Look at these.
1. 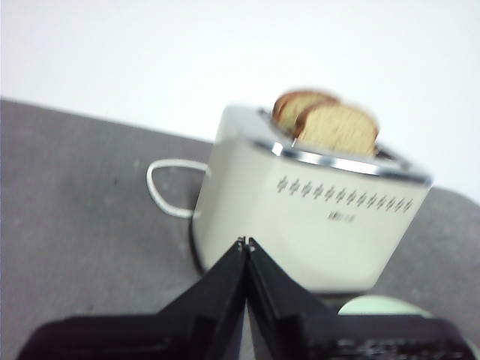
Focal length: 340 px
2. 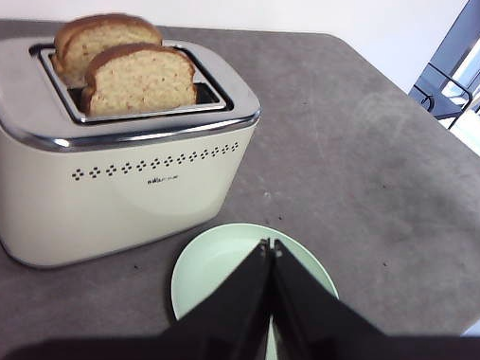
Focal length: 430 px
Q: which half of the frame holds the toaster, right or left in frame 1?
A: right
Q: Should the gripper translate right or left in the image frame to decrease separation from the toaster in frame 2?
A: left
